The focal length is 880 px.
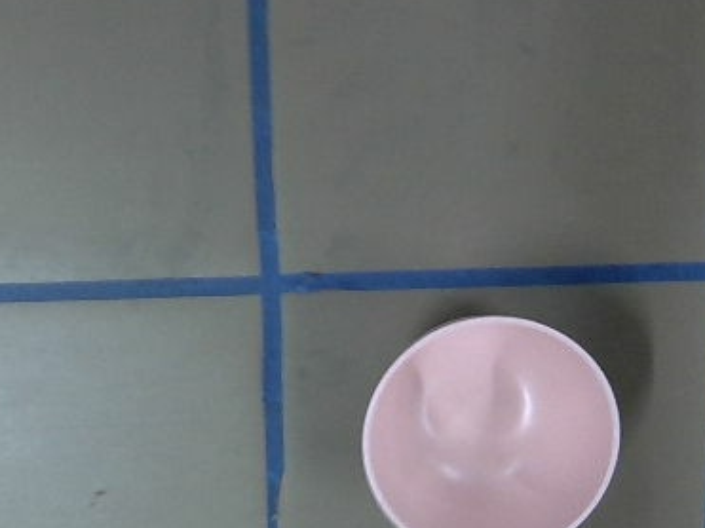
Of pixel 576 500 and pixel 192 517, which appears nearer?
pixel 576 500

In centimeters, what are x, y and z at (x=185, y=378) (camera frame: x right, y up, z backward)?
(-8.5, -5.9, -45.0)

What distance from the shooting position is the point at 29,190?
1.422 ft

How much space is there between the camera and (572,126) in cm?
43.3

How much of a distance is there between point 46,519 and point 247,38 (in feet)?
0.878

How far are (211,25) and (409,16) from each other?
9.4 centimetres

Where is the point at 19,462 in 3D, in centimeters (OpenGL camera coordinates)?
(-17.2, -10.3, -45.5)

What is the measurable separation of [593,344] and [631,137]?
106mm

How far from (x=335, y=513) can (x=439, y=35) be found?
0.251 meters

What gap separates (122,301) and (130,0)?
14.4cm

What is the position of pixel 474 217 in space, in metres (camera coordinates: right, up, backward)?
(0.061, 0.023, -0.440)

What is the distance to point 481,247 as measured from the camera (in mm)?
443

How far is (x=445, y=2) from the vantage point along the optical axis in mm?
423

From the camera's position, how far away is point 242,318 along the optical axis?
446 mm

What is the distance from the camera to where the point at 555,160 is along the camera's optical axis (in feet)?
1.431

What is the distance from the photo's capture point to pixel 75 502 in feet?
1.507

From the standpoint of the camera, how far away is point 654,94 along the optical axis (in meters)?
0.431

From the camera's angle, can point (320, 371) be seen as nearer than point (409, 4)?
No

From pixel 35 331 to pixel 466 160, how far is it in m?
0.231

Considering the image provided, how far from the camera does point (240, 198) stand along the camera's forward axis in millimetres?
436

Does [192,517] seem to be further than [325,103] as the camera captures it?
Yes
